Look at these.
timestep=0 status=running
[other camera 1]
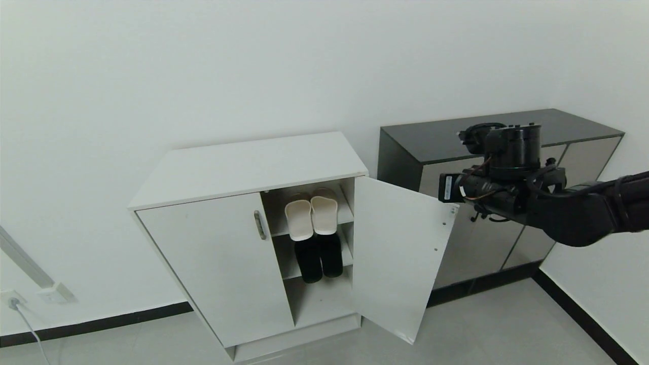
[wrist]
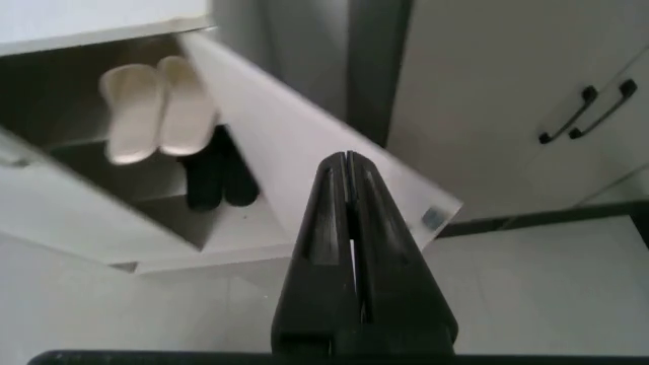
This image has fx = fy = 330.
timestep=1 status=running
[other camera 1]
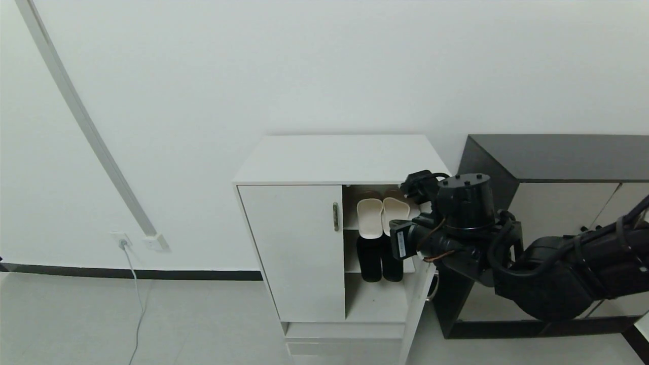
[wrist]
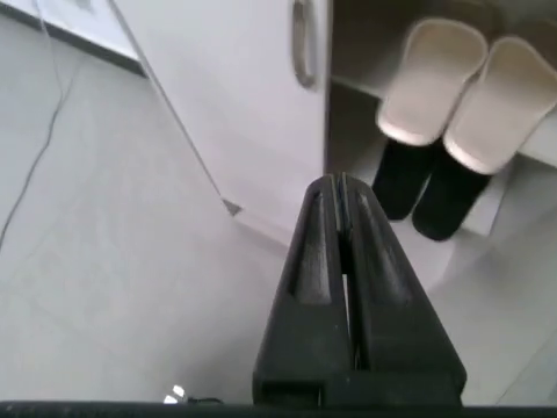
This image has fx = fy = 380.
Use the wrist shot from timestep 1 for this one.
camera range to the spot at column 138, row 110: 1211 millimeters
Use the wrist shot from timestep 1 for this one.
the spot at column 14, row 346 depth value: 1074 millimeters
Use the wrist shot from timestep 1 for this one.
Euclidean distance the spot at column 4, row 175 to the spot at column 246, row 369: 961 millimeters
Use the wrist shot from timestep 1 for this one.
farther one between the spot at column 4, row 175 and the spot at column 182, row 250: The spot at column 4, row 175
